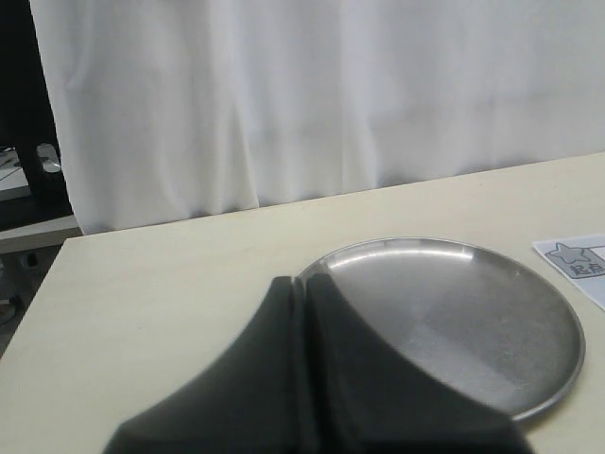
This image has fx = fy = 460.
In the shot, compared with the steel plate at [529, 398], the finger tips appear higher.
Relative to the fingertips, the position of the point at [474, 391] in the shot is lower.
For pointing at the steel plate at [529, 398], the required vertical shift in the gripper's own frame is down.
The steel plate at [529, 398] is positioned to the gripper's right.
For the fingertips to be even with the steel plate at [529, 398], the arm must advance 16.4 centimetres.
